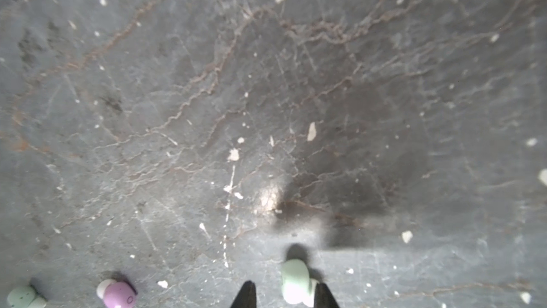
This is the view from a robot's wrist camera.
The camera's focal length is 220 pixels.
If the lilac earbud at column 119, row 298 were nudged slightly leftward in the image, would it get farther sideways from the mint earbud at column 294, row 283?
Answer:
yes
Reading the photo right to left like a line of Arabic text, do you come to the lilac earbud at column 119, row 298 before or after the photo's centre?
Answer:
after
